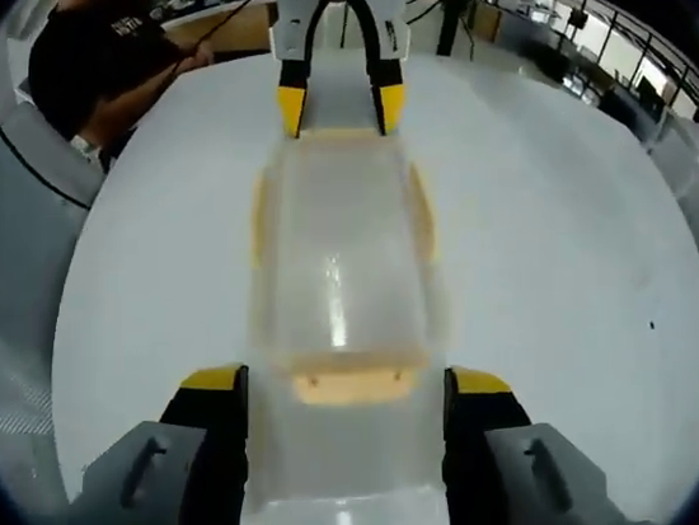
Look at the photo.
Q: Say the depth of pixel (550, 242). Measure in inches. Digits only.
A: 7
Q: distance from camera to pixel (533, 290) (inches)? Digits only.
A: 6
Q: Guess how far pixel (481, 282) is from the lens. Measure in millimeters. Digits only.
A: 161
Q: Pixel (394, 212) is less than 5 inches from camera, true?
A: no
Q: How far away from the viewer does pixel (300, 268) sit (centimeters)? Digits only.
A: 16
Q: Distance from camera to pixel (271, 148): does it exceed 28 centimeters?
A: no
